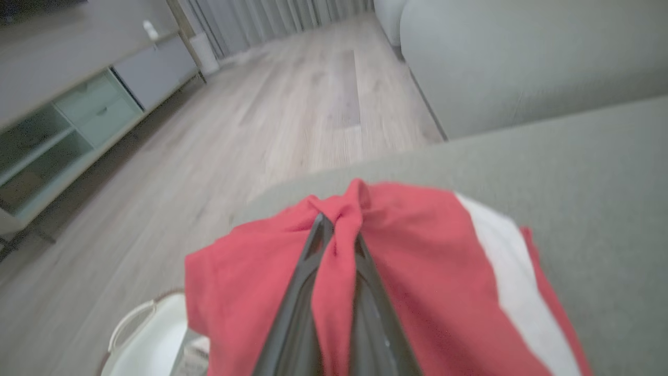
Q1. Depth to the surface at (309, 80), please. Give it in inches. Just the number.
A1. 67

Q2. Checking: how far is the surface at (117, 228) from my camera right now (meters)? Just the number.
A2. 1.06

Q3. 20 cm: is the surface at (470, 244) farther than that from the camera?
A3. No

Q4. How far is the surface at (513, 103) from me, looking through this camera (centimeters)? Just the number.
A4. 44

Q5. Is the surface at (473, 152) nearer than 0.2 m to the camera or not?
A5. No

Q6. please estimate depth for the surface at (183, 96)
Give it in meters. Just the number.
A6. 2.31

